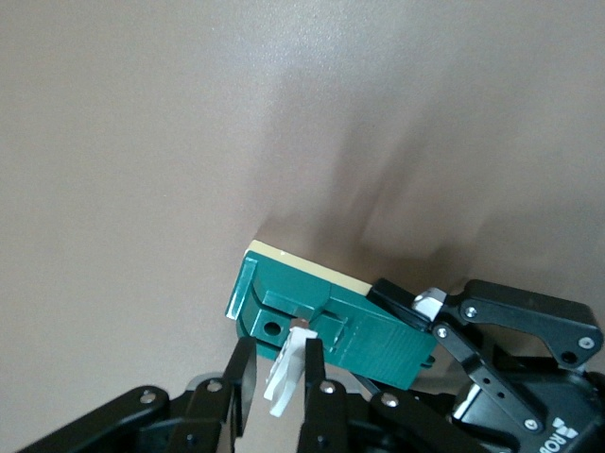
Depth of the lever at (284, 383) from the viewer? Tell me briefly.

That's 158 millimetres.

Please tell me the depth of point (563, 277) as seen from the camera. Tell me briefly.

Maybe 209 millimetres.

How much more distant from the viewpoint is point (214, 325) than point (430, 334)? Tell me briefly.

Around 45 millimetres deeper.

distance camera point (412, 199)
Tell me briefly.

I'd estimate 204 millimetres.

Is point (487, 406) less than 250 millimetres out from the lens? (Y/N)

Y

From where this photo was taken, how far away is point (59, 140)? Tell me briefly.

Around 216 millimetres.

